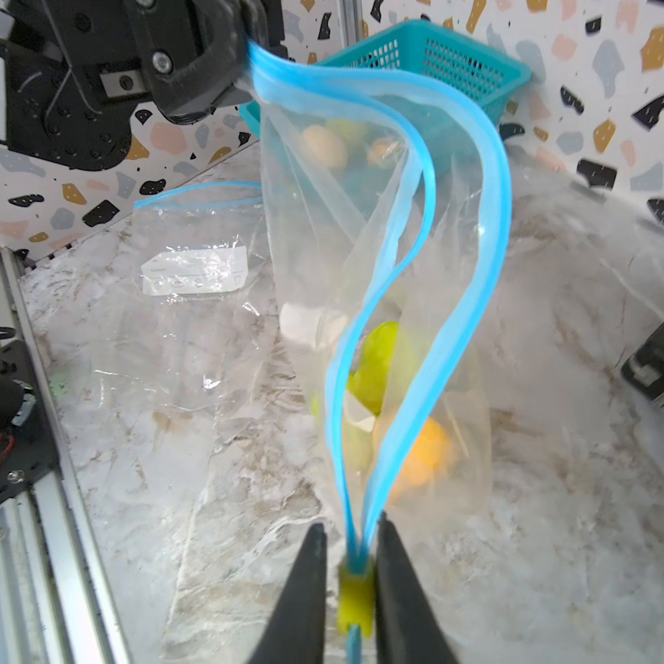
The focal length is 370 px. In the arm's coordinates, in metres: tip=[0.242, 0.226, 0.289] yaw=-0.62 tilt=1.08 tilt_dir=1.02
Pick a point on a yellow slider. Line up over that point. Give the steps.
Yellow slider: pixel (353, 597)
Going straight down, the gripper lands at: (354, 541)
Offset right in the picture ≈ 0.001 m
Offset up in the picture ≈ -0.012 m
Picture right, in the arm's axes = (cos(yaw), sin(yaw)) = (cos(-0.62), sin(-0.62)) = (0.814, -0.581)
Picture up, in the arm's axes = (-sin(yaw), cos(yaw)) = (0.581, 0.814)
Move = offset right · picture right + offset up · picture up = 0.001 · (0.814, -0.581) + (-0.012) · (0.581, 0.814) = (-0.006, -0.010) m
Target = tip + move = (0.242, 0.226) + (-0.006, -0.010) = (0.236, 0.216) m
Length of the move = √((-0.006)² + (-0.010)²) = 0.012 m
Lined up already (within 0.02 m)? 0.012 < 0.02, so yes
